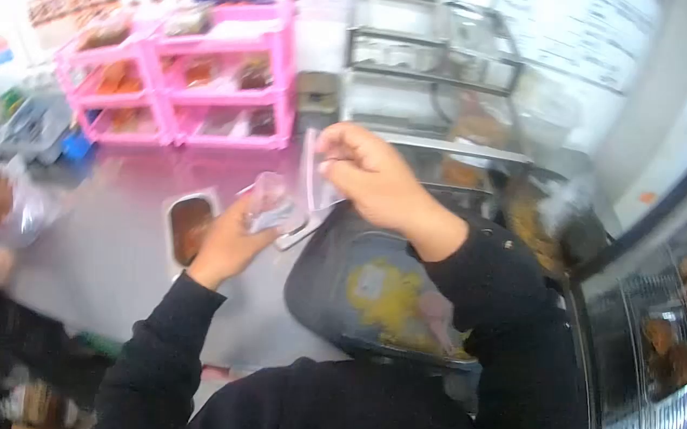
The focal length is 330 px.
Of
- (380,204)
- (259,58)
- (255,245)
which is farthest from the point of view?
(259,58)

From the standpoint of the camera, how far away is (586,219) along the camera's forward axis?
26.98 inches

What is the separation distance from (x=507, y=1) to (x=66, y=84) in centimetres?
117.5

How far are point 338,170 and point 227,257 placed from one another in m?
0.179

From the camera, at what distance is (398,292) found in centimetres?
54.8

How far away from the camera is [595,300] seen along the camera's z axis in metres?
0.471

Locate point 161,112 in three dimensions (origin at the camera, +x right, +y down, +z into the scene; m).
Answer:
(-0.442, -0.251, 0.702)

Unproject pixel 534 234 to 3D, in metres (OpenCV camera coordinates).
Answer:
(0.453, 0.051, 0.691)

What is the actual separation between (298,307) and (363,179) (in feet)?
1.263

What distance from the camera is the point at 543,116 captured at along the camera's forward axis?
63.2 cm

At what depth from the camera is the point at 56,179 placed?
758 millimetres

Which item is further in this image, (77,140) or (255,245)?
(77,140)

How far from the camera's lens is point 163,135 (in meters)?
0.747

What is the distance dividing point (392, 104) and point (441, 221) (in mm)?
653

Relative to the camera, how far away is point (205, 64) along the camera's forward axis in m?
0.743

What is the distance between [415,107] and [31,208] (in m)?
0.994

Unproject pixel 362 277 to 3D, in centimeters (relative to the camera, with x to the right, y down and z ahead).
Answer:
(3.3, 10.6, 56.0)

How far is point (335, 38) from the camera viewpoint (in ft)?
2.311

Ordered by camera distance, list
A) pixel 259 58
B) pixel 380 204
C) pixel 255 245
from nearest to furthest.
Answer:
pixel 380 204 < pixel 255 245 < pixel 259 58

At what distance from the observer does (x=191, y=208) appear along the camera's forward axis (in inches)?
23.64

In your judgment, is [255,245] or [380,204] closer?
[380,204]

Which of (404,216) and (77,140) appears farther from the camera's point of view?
(77,140)

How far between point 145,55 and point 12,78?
921 millimetres
